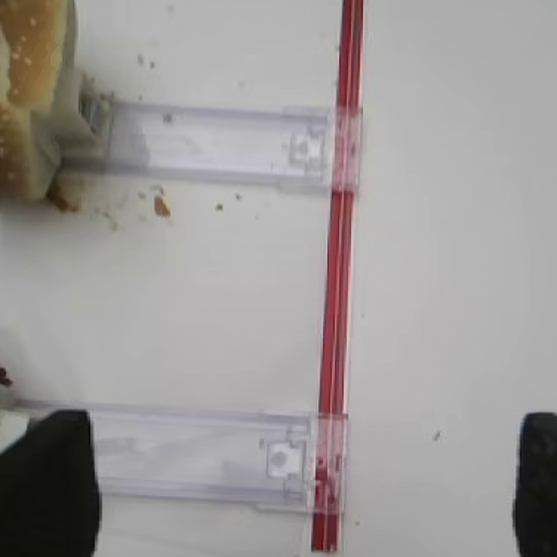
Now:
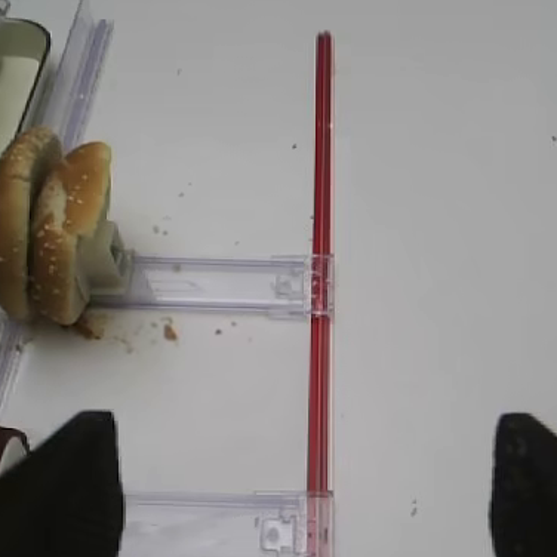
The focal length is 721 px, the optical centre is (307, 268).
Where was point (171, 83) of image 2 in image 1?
out of view
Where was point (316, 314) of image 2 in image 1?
[338, 189]
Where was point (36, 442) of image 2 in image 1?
[10, 338]
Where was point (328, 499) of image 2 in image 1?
[342, 422]
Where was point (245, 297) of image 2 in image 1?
[252, 162]
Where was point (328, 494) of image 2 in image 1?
[342, 416]
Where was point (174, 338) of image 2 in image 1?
[166, 213]
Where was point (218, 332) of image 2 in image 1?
[219, 207]
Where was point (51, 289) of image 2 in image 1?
[4, 173]
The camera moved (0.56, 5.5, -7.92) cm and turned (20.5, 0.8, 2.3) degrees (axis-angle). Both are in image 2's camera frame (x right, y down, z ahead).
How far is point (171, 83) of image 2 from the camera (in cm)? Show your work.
In image 1: out of view, so can't triangulate
Depth by eye ≈ 50.6 cm
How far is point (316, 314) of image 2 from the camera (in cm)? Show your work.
In image 1: (338, 189)
Lens distortion: small
With the camera's turn undone = (338, 189) rotated by (-20.5, -0.8, -2.3) degrees = (331, 450)
Disparity in y = 450 - 314 = 136 px
Pixels from centre = 450 - 268 = 182 px
Depth = (focal length * move down - pixels from centre * move ahead) / disparity = (721 * 5.5 - 182 * (-7.92)) / 136 = (3965.5 - (-1441.44)) / 136 = 5406.94 / 136 = 39.8 cm
